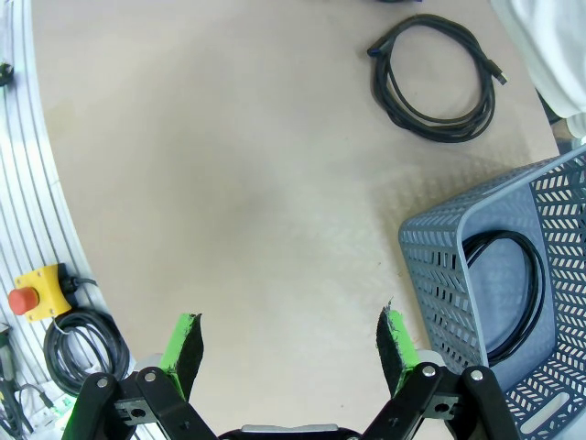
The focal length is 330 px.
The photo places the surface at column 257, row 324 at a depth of 31.9 centimetres.
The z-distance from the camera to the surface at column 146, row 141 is 30.2 centimetres.
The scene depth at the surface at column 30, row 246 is 42.2 centimetres.
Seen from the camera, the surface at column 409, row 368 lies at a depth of 9.2 centimetres.
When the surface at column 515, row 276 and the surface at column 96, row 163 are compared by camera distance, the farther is the surface at column 515, row 276.
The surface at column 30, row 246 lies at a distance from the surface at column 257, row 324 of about 41.4 centimetres.
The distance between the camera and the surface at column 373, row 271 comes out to 32.8 centimetres.
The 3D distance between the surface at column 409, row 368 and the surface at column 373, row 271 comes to 24.0 centimetres.
